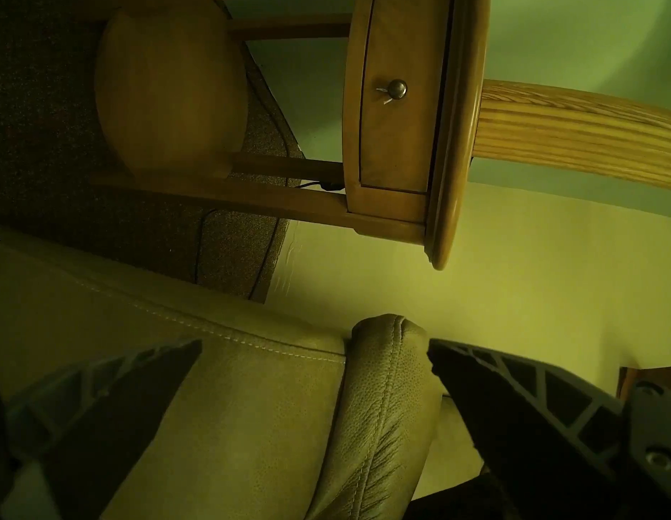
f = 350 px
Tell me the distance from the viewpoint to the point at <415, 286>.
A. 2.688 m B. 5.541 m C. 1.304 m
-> C
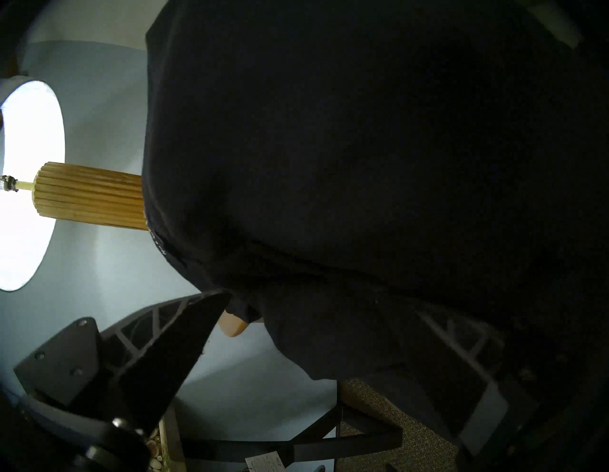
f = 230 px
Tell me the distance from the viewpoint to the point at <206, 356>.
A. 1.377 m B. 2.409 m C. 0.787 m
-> C
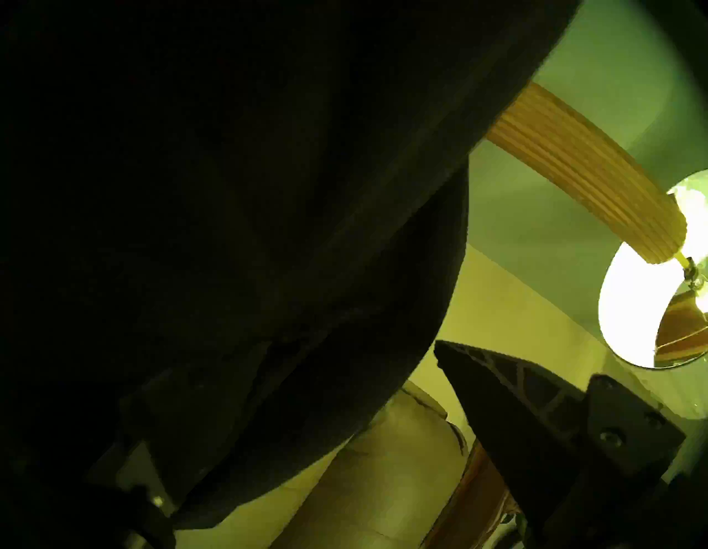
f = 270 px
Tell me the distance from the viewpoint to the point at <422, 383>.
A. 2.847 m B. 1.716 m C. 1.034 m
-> C
